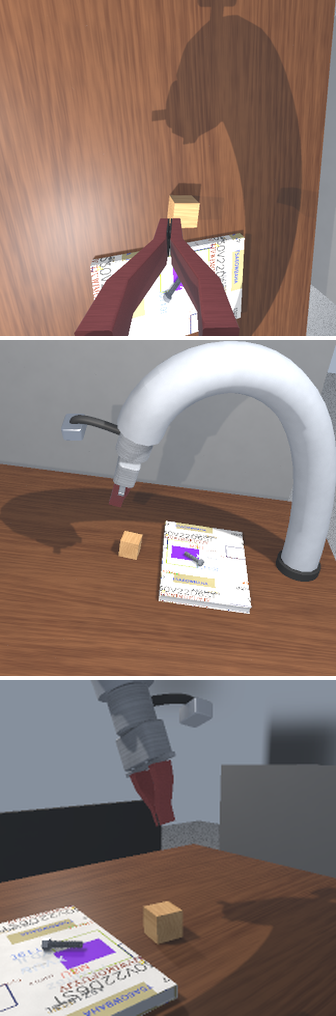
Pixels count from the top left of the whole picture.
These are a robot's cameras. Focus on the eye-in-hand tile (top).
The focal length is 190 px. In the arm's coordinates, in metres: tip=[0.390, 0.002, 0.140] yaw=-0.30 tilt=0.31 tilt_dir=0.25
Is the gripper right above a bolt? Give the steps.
Bolt: pixel (171, 291)
Going straight down, the gripper lands at: (152, 186)
Offset right in the image ≈ 0.021 m
Offset up in the image ≈ -0.166 m
Image right, in the arm's axes = (cos(yaw), sin(yaw)) = (cos(-0.30), sin(-0.30)) = (0.955, -0.296)
Image up, in the arm's axes = (-sin(yaw), cos(yaw)) = (0.296, 0.955)
Move = offset right × image right + offset up × image up = 0.021 × (0.955, -0.296) + (-0.166) × (0.296, 0.955) = (-0.029, -0.165) m
New position = tip + move = (0.390, 0.002) + (-0.029, -0.165) = (0.361, -0.163) m
Distance to move = √((-0.029)² + (-0.165)²) = 0.168 m
Lined up (within 0.02 m)? 0.168 ≥ 0.02, so no
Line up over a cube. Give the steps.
Cube: pixel (184, 210)
Going straight down, the gripper lands at: (152, 186)
Offset right in the image ≈ 0.039 m
Offset up in the image ≈ -0.029 m
Image right, in the arm's axes = (cos(yaw), sin(yaw)) = (cos(-0.30), sin(-0.30)) = (0.955, -0.296)
Image up, in the arm's axes = (-sin(yaw), cos(yaw)) = (0.296, 0.955)
Move = offset right × image right + offset up × image up = 0.039 × (0.955, -0.296) + (-0.029) × (0.296, 0.955) = (0.029, -0.039) m
New position = tip + move = (0.390, 0.002) + (0.029, -0.039) = (0.419, -0.037) m
Distance to move = √(0.029² + (-0.039)²) = 0.049 m
Already lined up (within 0.02 m)? 0.049 ≥ 0.02, so no
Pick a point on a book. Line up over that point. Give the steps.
Book: pixel (180, 306)
Going straight down, the gripper lands at: (152, 186)
Offset right in the image ≈ 0.039 m
Offset up in the image ≈ -0.208 m
Image right, in the arm's axes = (cos(yaw), sin(yaw)) = (cos(-0.30), sin(-0.30)) = (0.955, -0.296)
Image up, in the arm's axes = (-sin(yaw), cos(yaw)) = (0.296, 0.955)
Move = offset right × image right + offset up × image up = 0.039 × (0.955, -0.296) + (-0.208) × (0.296, 0.955) = (-0.024, -0.210) m
New position = tip + move = (0.390, 0.002) + (-0.024, -0.210) = (0.366, -0.208) m
Distance to move = √((-0.024)² + (-0.210)²) = 0.211 m
Already lined up (within 0.02 m)? 0.211 ≥ 0.02, so no
